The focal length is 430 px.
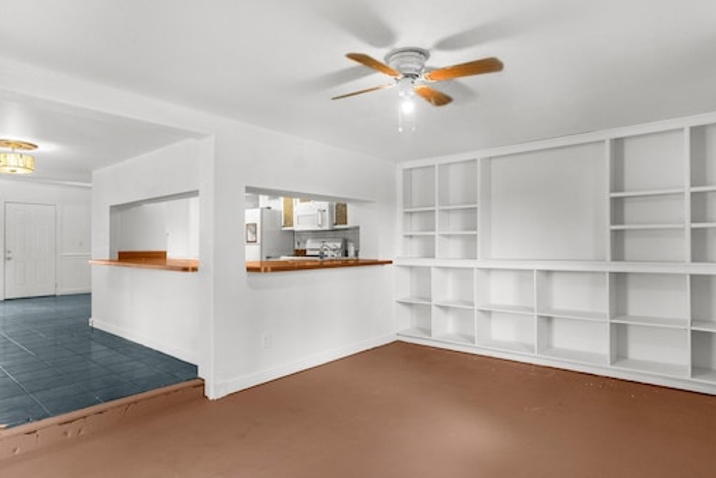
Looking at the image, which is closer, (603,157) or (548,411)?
(548,411)

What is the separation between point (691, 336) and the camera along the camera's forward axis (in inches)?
151

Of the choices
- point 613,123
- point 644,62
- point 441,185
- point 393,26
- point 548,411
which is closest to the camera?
point 393,26

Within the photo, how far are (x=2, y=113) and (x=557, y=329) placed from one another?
5.54m

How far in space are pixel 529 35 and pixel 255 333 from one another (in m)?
3.06

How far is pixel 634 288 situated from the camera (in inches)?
166

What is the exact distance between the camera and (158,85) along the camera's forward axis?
9.24ft

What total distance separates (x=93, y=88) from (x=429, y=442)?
3186 mm

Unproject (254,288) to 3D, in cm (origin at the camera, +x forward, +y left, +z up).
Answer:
(381, 94, -44)

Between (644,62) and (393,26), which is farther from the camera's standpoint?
(644,62)

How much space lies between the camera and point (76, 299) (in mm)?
8317

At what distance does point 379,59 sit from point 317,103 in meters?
0.90

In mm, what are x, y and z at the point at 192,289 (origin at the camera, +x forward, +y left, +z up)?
(4277, 1686, -514)

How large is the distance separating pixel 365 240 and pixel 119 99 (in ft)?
10.8

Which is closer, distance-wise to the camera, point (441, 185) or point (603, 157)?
point (603, 157)

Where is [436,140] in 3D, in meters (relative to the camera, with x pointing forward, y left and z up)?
(4.48, -0.81, 1.04)

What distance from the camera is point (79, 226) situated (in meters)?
8.99

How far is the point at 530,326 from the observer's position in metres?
4.81

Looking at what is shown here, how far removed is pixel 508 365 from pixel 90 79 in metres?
4.38

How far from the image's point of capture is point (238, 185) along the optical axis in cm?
367

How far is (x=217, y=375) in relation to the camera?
3.47 metres

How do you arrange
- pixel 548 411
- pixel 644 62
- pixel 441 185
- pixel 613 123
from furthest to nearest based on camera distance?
1. pixel 441 185
2. pixel 613 123
3. pixel 548 411
4. pixel 644 62

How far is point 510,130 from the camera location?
13.6 ft
